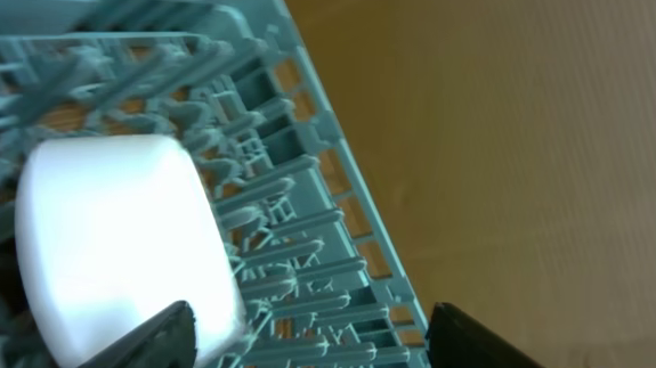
Input: Camera-to-spot at pixel [557, 105] range? Roughly is fine.
Output: Around 43 cm.
Input: Which is farther from the spot the photo was taken from, the spot at pixel [219, 30] or the spot at pixel [9, 210]?
Output: The farther one is the spot at pixel [219, 30].
Input: Report the depth value at the spot at pixel [398, 333]. Roughly is fine.
Output: I'd estimate 40 cm.
Input: For this photo, is the spot at pixel [41, 45] or the spot at pixel [382, 250] closer to the camera?
Output: The spot at pixel [41, 45], it seems.
Input: Quick one: depth of the spot at pixel [103, 133]? Roughly is fine.
Output: The depth is 24 cm.
Input: How far is the spot at pixel [557, 105] located from the spot at pixel [41, 45]? Roughly is fine.
Output: Straight line: 49 cm.
